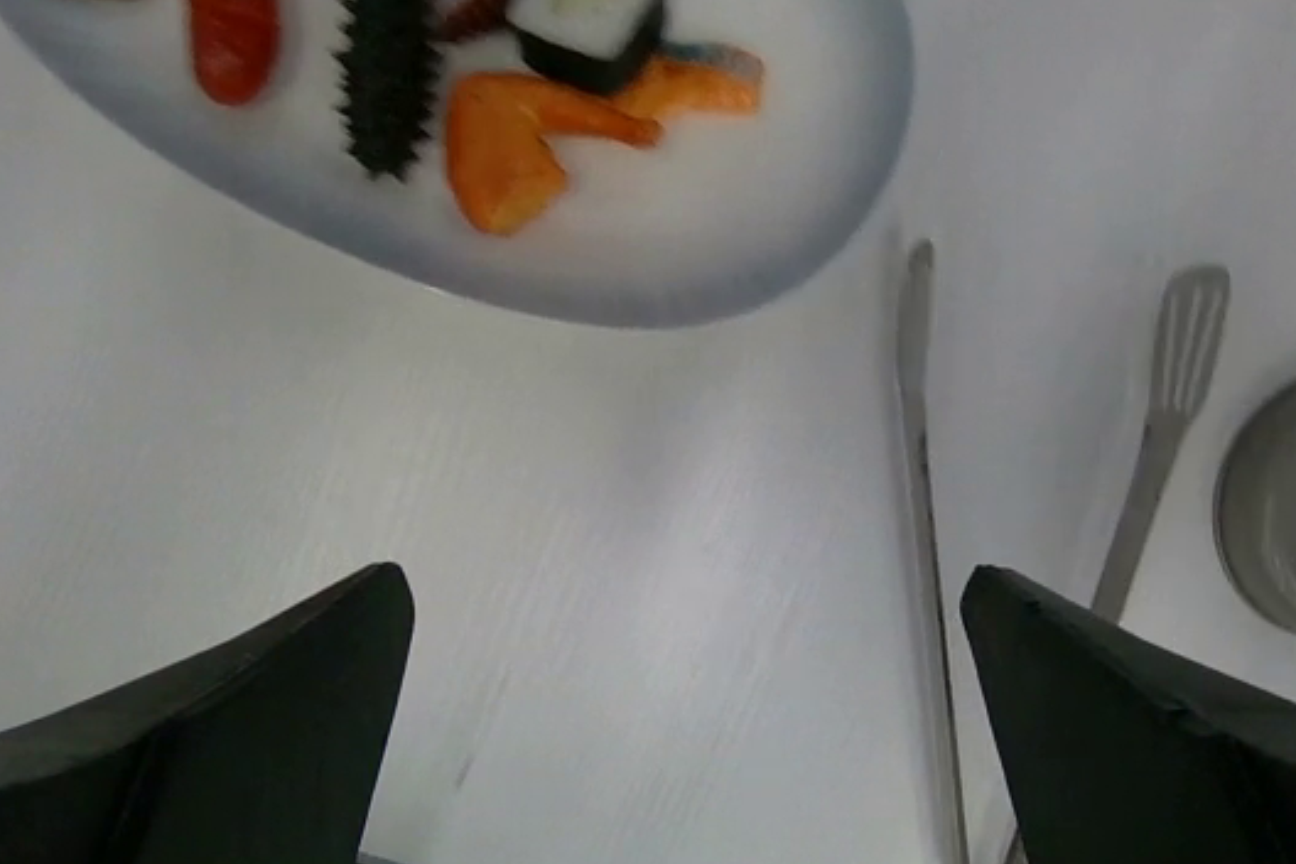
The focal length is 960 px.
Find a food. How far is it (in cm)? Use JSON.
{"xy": [501, 168], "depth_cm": 30.9}
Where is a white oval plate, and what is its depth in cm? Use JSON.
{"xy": [688, 231], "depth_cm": 33.7}
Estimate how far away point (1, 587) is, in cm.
33.3
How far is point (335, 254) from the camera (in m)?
0.302
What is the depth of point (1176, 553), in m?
0.380
